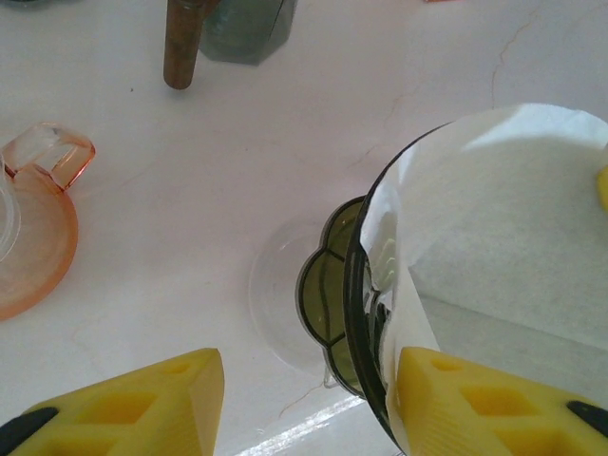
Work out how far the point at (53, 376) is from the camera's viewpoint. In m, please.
about 0.225 meters
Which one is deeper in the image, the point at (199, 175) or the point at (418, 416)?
the point at (199, 175)
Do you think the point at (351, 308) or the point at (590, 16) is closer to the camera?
the point at (351, 308)
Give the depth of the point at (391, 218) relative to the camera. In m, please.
about 0.095 meters
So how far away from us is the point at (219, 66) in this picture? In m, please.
about 0.291 meters
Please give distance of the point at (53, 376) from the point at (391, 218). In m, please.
about 0.237 meters
